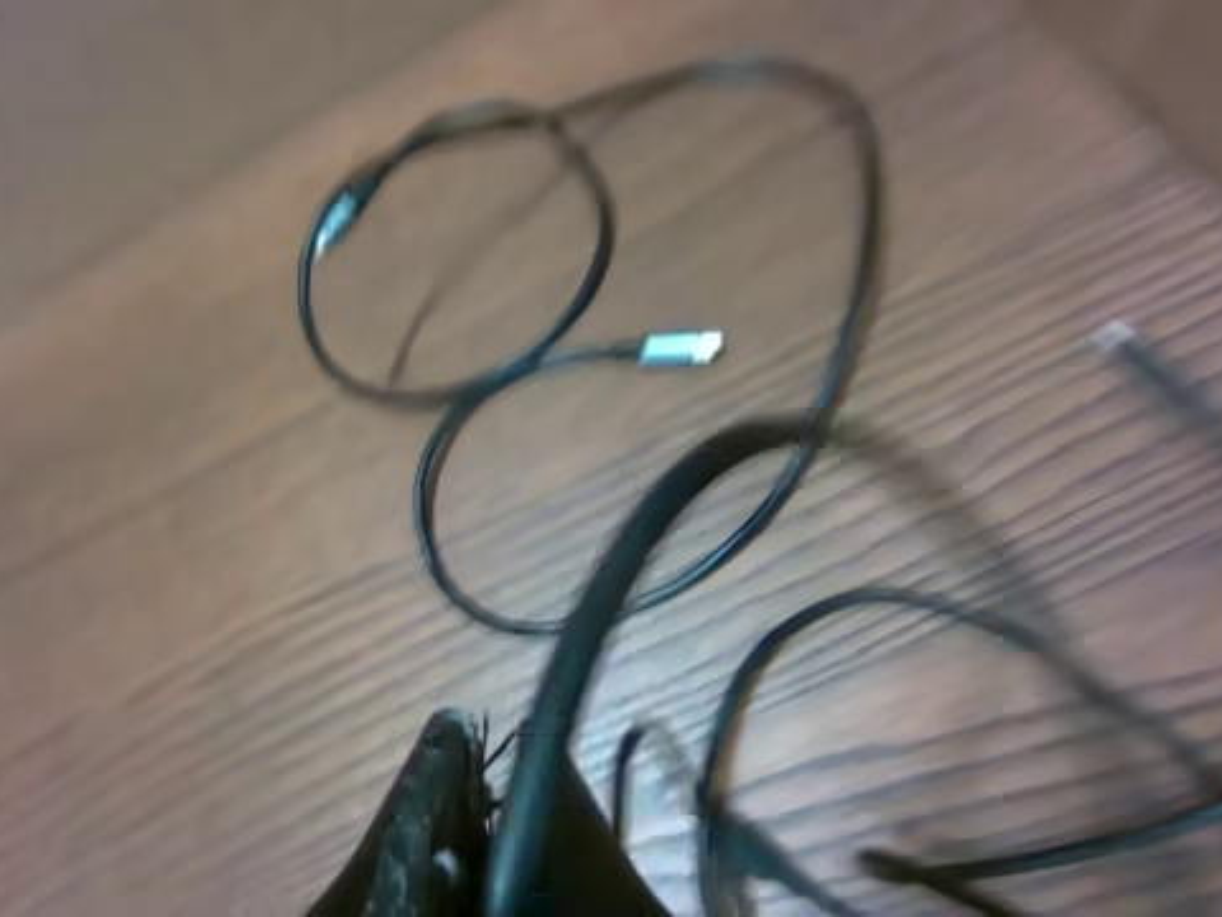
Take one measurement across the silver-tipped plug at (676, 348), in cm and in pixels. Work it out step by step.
True size ≈ 3.2 cm
Edges: (640, 348), (721, 348)
Apparent size = 721 - 640 = 81 px
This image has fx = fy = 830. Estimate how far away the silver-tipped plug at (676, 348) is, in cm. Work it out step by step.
Distance from the camera = focal length × true size / apparent size = 830 × 3.2 / 81 = 32.8 cm
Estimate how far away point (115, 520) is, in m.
0.408
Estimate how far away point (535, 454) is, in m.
0.339
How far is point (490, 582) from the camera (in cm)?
32.7
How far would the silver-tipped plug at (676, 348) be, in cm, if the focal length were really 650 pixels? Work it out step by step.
Distance from the camera = focal length × true size / apparent size = 650 × 3.2 / 81 = 25.7 cm
